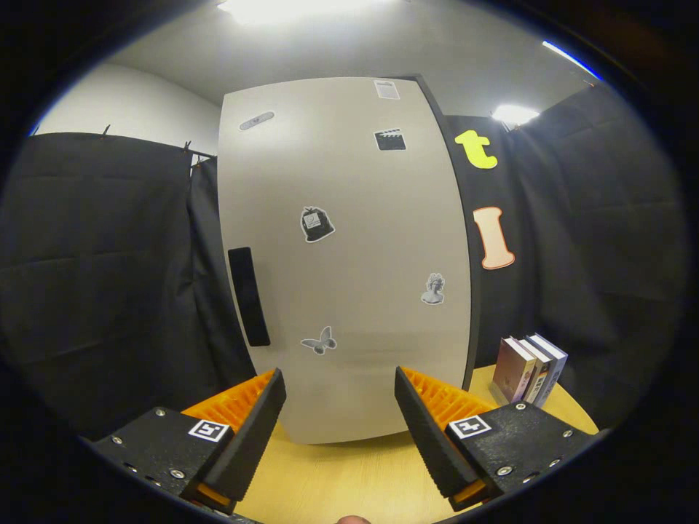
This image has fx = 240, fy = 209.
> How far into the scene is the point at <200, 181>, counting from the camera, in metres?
Approx. 1.086 metres.
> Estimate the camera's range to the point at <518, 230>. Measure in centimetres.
Approx. 87.4 centimetres.
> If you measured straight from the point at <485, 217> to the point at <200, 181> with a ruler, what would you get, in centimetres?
Approx. 146.7 centimetres.
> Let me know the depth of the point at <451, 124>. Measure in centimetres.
Approx. 93.9 centimetres.
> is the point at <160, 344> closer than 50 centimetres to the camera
No.
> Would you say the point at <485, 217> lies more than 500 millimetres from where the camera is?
Yes.
